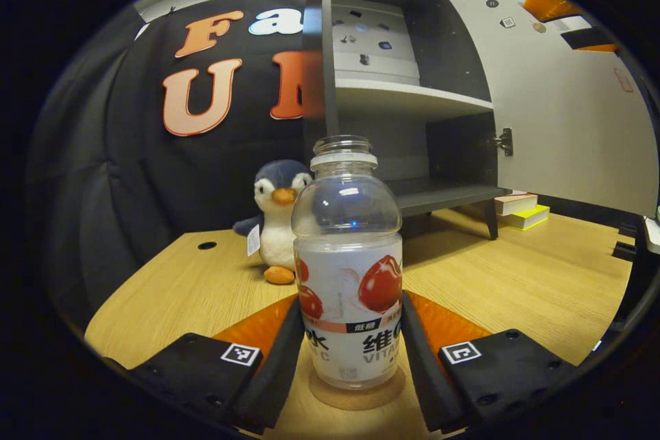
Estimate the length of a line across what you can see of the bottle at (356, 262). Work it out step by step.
Physical span: about 5.5 cm
Edge pixels: (298, 265), (402, 260)
Apparent span = sqrt((402 - 298)^2 + (265 - 260)^2) = 104 px
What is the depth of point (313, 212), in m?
0.11
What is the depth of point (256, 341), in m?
0.08
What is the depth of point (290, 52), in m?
0.52
